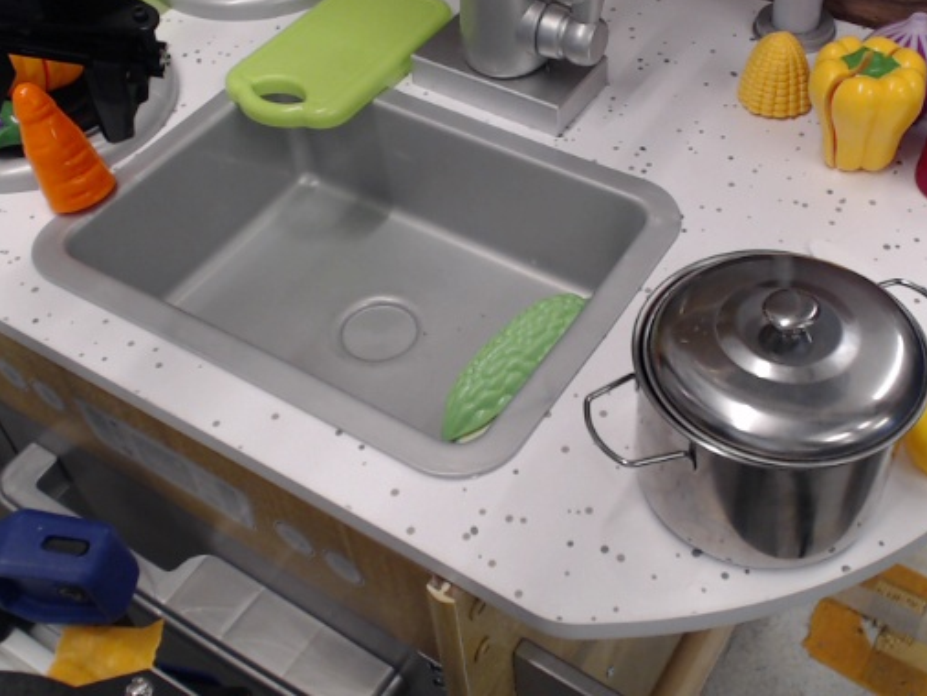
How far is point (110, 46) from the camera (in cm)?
41.8
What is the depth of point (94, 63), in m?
0.418
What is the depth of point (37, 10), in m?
0.399
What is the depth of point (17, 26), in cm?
40.4
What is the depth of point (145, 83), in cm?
46.0
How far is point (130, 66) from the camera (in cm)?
42.4
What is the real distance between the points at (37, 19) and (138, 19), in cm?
3.5
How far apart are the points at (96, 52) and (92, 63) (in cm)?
0.6
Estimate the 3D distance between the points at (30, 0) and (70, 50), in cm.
3.3
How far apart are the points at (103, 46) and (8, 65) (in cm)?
7.4
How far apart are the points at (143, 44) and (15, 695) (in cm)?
24.3
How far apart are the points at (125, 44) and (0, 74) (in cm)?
7.8
